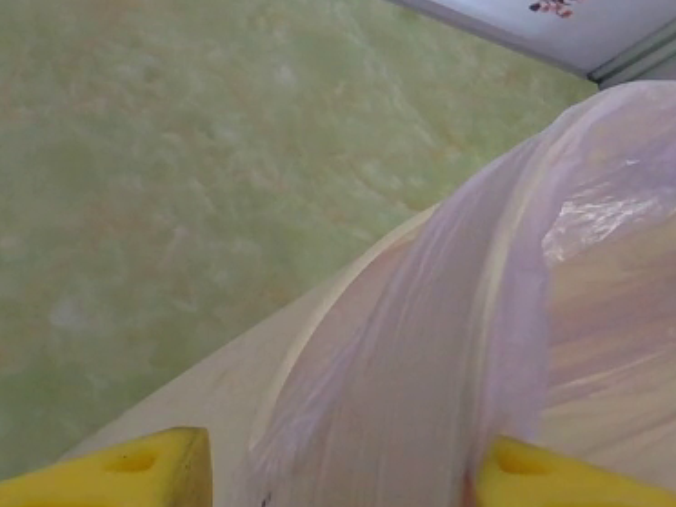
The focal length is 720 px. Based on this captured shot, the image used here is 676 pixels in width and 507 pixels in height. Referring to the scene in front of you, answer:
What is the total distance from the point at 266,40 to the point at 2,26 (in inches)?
7.56

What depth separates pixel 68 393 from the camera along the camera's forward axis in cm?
34.9

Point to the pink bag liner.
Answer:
(607, 308)

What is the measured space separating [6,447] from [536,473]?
306 millimetres

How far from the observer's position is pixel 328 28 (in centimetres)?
57.2

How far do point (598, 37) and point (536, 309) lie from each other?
2.619 feet

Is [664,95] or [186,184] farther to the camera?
[186,184]

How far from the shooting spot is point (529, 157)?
0.368 feet

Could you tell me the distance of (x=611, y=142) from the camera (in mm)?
146

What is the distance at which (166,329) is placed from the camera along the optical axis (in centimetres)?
39.2

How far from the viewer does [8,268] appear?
35.0cm

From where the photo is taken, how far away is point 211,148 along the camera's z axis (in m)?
0.456

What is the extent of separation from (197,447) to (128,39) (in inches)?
16.13

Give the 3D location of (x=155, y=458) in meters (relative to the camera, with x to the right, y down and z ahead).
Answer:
(-0.020, 0.023, 0.080)

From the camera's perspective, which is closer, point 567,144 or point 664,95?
point 567,144

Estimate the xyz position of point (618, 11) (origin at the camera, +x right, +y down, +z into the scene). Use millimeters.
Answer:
(305, -263, 764)

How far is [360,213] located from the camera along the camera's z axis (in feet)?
1.704

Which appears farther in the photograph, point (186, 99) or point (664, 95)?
point (186, 99)
